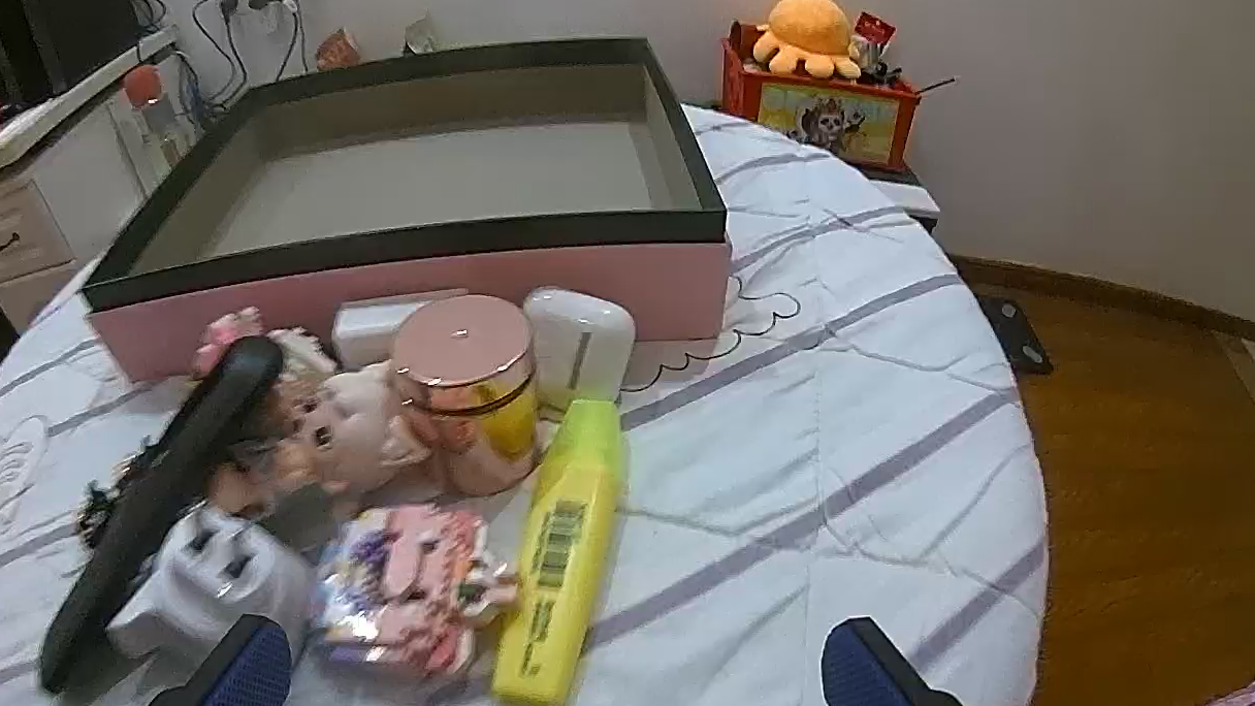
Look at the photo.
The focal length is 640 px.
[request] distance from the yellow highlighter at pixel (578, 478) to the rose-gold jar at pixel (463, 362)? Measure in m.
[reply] 0.05m
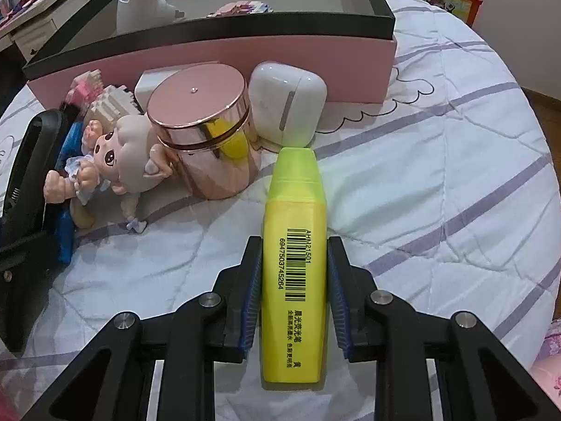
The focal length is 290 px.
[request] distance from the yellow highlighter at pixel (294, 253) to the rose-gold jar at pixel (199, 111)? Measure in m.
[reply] 0.07m
